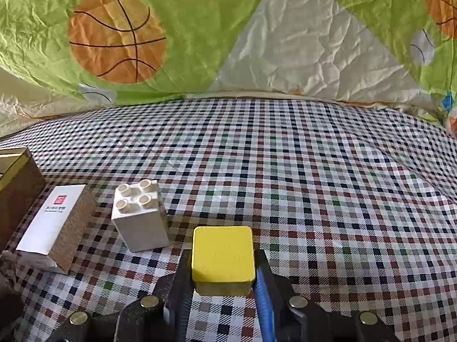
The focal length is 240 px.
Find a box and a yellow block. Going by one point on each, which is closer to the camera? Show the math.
Box: pixel (48, 245), depth ≈ 13.4 cm
Yellow block: pixel (223, 263), depth ≈ 10.3 cm
Depths: 10.3 < 13.4
Closer to the camera: yellow block
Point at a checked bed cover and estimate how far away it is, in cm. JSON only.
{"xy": [380, 214], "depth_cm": 17.2}
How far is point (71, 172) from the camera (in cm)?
24.2
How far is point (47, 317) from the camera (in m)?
0.118
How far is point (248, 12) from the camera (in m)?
0.239
